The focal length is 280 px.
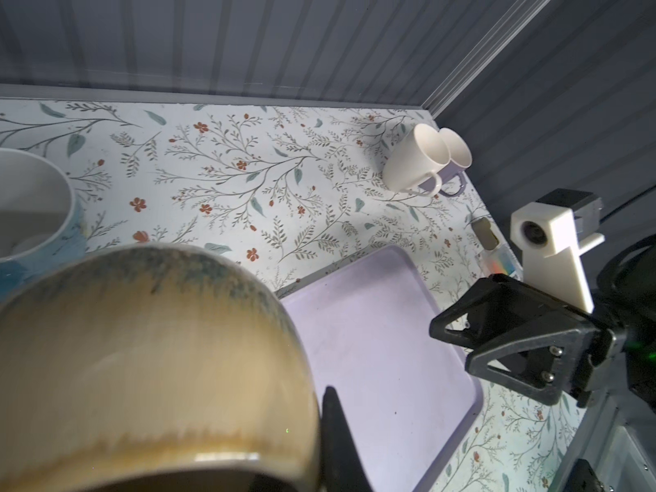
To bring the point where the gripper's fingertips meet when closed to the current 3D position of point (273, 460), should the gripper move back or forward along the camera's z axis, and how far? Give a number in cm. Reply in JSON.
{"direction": "back", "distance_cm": 3.7}

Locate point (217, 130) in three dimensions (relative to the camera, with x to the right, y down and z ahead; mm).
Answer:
(-165, -161, 400)

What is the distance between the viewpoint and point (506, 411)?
47.1cm

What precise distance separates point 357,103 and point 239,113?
0.991ft

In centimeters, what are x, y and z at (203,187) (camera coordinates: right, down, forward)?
(-16.6, -7.3, 35.5)

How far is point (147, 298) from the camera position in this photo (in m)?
0.06

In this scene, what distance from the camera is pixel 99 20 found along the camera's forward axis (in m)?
0.30

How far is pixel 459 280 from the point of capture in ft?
1.78

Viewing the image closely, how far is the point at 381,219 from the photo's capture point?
1.650ft

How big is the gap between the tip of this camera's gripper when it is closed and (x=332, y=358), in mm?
271

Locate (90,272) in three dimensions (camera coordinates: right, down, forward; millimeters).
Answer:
(-58, 6, 63)

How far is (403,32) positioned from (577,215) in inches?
18.52

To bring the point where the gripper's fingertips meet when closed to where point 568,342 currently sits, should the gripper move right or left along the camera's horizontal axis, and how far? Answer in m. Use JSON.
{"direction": "right", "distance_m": 0.176}

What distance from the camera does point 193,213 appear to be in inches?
13.18

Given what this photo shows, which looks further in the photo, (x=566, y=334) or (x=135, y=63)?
(x=135, y=63)

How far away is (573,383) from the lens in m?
0.22

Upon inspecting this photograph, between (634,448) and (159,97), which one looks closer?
(159,97)

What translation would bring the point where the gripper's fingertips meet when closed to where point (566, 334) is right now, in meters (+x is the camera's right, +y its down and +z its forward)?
(0.173, 0.007, 0.112)

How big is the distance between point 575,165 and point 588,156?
22 millimetres

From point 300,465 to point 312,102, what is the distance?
1.923 feet

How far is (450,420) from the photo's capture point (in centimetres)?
40.6

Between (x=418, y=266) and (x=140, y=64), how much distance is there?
511 mm

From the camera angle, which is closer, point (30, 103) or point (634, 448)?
point (30, 103)

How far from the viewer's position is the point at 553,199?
0.22m

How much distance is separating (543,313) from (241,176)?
36.5cm

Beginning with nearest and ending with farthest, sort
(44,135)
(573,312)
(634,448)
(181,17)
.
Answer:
1. (573,312)
2. (44,135)
3. (181,17)
4. (634,448)

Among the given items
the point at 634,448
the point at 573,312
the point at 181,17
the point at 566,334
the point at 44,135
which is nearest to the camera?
the point at 566,334
